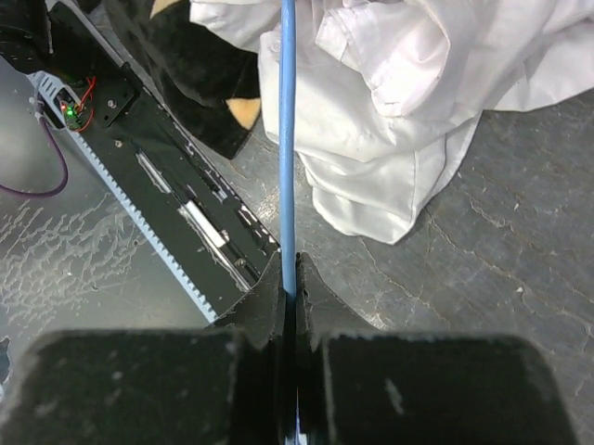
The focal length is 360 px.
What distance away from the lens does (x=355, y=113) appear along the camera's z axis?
336mm

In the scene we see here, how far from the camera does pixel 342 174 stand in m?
0.370

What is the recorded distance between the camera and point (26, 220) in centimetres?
52.2

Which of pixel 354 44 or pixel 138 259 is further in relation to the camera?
pixel 138 259

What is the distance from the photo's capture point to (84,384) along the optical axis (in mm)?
31

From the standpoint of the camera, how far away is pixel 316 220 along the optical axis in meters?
0.398

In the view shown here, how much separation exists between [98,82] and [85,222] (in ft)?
0.620

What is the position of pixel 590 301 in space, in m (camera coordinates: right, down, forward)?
(0.265, 0.071, 0.324)

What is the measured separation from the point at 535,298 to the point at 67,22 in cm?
66.6

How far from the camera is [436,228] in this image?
36.3 cm

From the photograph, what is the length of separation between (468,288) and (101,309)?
1.470ft

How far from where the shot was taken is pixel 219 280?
429mm

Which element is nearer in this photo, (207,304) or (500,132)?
(500,132)

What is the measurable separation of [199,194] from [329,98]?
7.88 inches

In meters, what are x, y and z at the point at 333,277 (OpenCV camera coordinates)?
(0.040, 0.058, 0.392)

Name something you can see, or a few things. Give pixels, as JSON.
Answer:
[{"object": "blue wire", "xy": [288, 139]}]

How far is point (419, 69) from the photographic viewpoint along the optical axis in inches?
12.25

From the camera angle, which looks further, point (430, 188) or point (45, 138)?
point (45, 138)
